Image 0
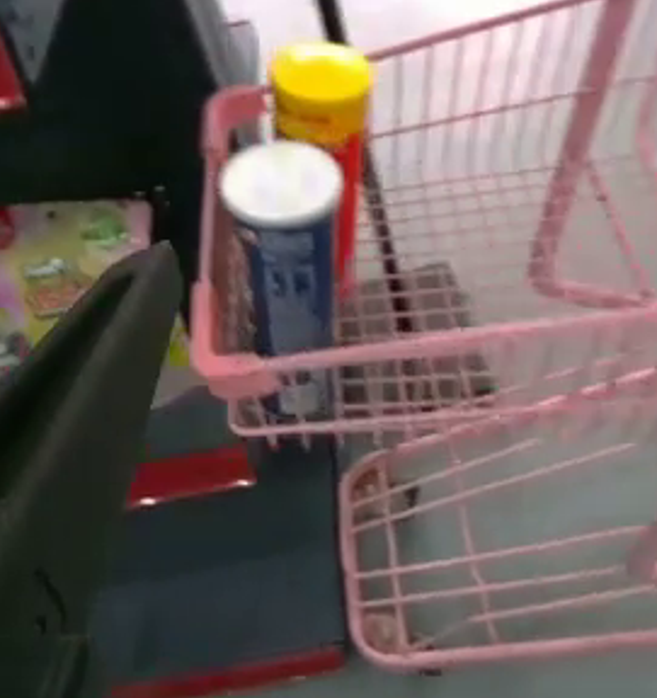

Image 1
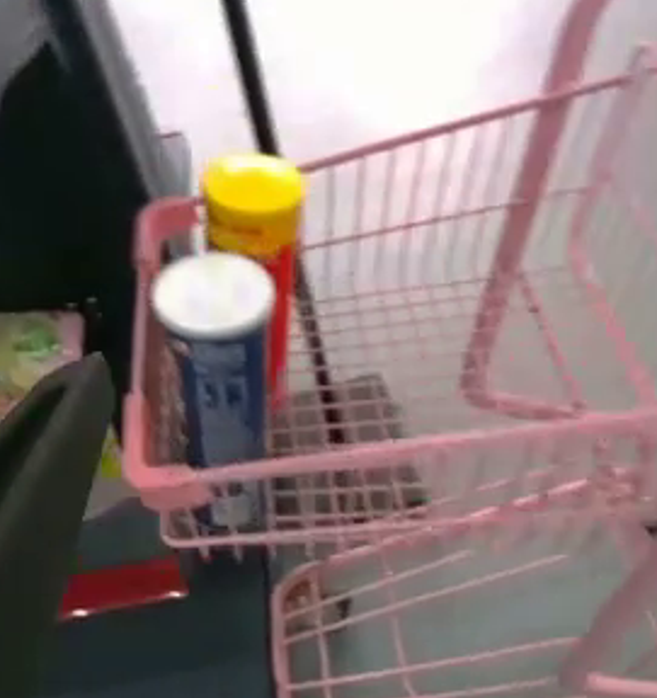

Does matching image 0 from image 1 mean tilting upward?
no
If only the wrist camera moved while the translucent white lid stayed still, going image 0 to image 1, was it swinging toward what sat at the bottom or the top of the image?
the top
